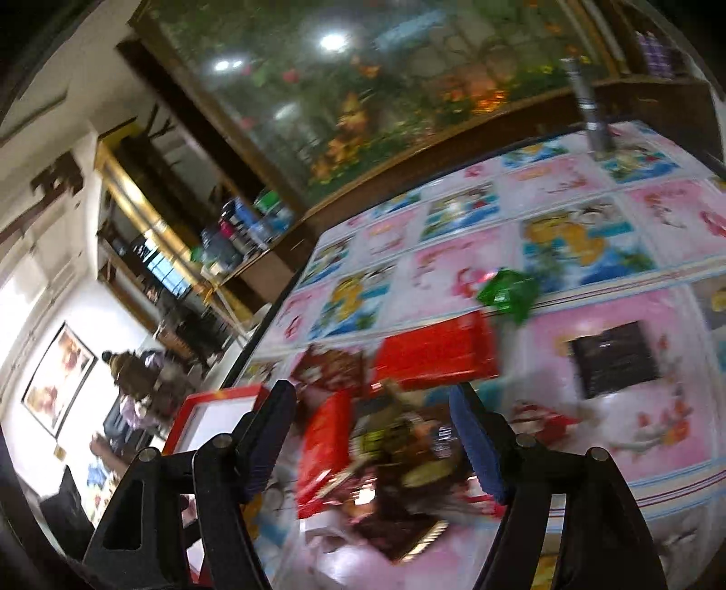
Operator: Do you see a red packet anywhere? (yes/no)
Robot: Yes
Operator: hey which is further back, the spot at (567, 226) or the spot at (417, 251)
Robot: The spot at (417, 251)
